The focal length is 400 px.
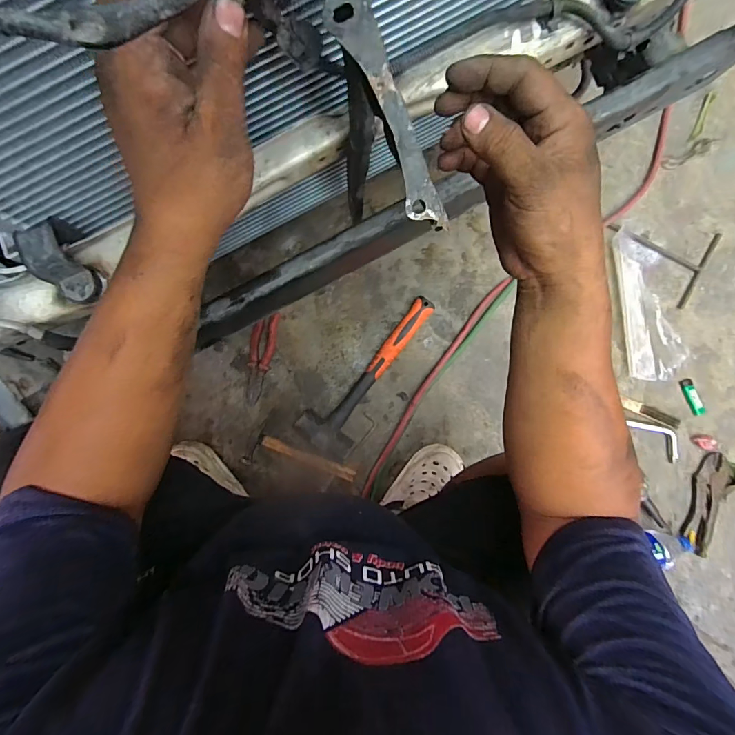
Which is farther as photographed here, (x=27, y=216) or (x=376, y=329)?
(x=376, y=329)

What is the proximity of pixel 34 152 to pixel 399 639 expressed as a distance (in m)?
0.44

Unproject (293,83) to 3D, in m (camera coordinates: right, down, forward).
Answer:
(-0.064, -0.244, 0.344)

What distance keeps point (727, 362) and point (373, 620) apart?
3.126 feet

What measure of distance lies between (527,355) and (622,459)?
0.12m

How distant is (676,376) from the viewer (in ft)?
2.75

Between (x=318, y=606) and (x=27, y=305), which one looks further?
(x=27, y=305)

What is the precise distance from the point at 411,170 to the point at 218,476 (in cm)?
74.5

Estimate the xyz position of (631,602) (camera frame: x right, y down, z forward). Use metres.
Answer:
(0.184, 0.164, 0.280)

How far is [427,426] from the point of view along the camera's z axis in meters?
0.86

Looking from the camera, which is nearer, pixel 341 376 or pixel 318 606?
pixel 318 606

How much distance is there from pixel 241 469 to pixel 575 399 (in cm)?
71.2

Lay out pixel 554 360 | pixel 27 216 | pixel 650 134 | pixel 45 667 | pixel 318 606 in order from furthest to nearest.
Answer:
pixel 650 134
pixel 27 216
pixel 554 360
pixel 318 606
pixel 45 667

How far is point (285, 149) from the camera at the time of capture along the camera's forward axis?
1.195 ft

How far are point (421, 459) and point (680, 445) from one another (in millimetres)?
548

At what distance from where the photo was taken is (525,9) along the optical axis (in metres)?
0.35

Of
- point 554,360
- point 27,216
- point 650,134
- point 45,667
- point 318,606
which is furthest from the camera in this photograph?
point 650,134

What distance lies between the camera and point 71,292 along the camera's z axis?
353 millimetres

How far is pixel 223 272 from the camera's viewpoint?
2.777ft

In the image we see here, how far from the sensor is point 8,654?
0.20m

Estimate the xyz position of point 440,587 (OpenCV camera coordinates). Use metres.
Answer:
(0.056, 0.169, 0.308)

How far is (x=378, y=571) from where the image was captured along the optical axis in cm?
33.7

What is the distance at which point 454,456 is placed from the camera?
2.701 ft
